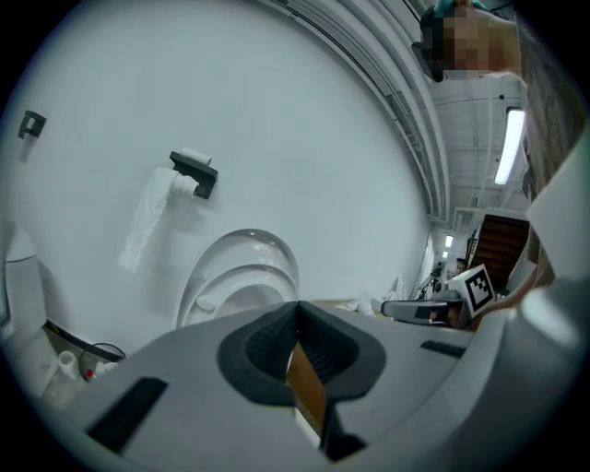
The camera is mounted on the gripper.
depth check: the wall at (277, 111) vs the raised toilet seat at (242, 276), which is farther wall
